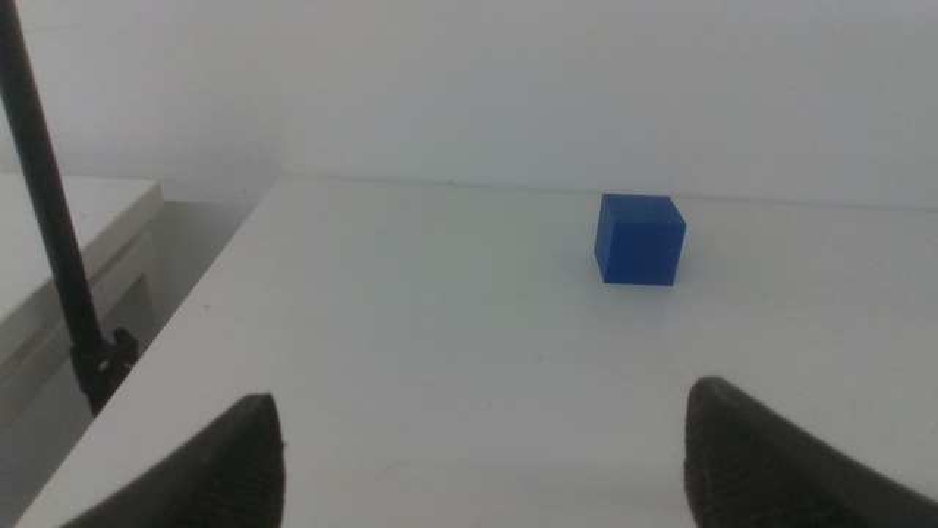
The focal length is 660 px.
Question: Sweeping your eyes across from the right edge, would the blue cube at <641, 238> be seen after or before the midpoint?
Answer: before

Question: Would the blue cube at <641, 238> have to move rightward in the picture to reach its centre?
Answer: no

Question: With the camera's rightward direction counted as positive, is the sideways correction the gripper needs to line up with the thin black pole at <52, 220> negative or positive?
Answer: negative

